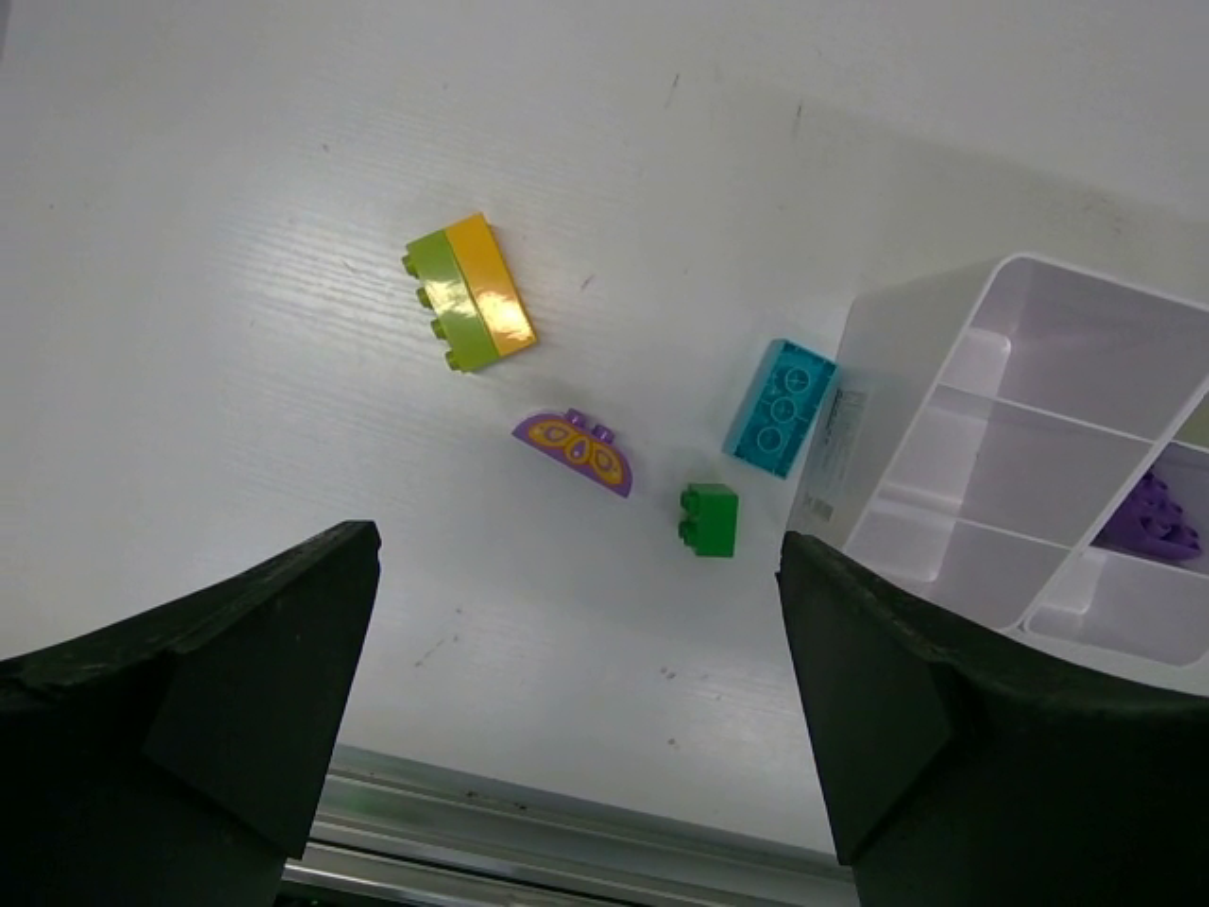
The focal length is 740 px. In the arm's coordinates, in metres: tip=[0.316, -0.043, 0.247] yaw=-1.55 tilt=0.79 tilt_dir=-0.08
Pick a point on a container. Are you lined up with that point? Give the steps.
Container: at (873, 426)
Going straight down, the gripper lands at: (552, 452)
Error right in the image ≈ 0.137 m
Error up in the image ≈ 0.015 m
Image right, in the arm's axes = (cos(yaw), sin(yaw)) = (cos(-1.55), sin(-1.55)) = (0.021, -1.000)
Image up, in the arm's axes = (-sin(yaw), cos(yaw)) = (1.000, 0.021)
Move = error right * image right + error up * image up = 0.137 * (0.021, -1.000) + 0.015 * (1.000, 0.021) = (0.018, -0.137) m
Target = tip + move = (0.316, -0.043) + (0.018, -0.137) = (0.334, -0.180) m
Length of the move = sqrt(0.018^2 + (-0.137)^2) = 0.138 m
Lined up (within 0.02 m)? 0.138 >= 0.02, so no
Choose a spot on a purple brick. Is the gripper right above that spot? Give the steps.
Purple brick: at (1153, 520)
Going straight down, the gripper lands at: (552, 452)
Error right in the image ≈ 0.289 m
Error up in the image ≈ -0.032 m
Image right, in the arm's axes = (cos(yaw), sin(yaw)) = (cos(-1.55), sin(-1.55)) = (0.021, -1.000)
Image up, in the arm's axes = (-sin(yaw), cos(yaw)) = (1.000, 0.021)
Move = error right * image right + error up * image up = 0.289 * (0.021, -1.000) + (-0.032) * (1.000, 0.021) = (-0.026, -0.290) m
Target = tip + move = (0.316, -0.043) + (-0.026, -0.290) = (0.290, -0.333) m
Length of the move = sqrt((-0.026)^2 + (-0.290)^2) = 0.291 m
Lined up (within 0.02 m)? 0.291 >= 0.02, so no
